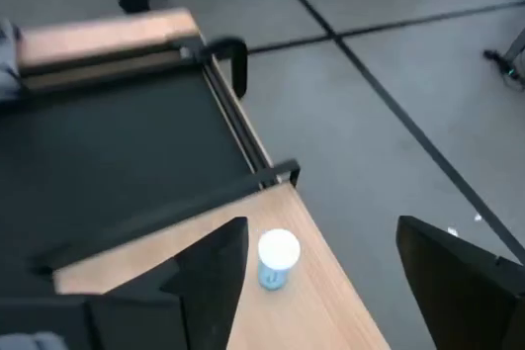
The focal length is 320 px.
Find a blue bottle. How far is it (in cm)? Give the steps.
Pixel: (278, 258)
Endpoints: (258, 259), (298, 259)
Size in the image = 298 - 258 = 40 px
Actual size ≈ 2.4 cm
Depth = focal length * actual size / size in the image = 320 * 2.4 / 40 = 19.2 cm
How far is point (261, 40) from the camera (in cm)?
205.6
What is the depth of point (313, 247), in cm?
26.6
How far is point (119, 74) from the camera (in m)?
0.532
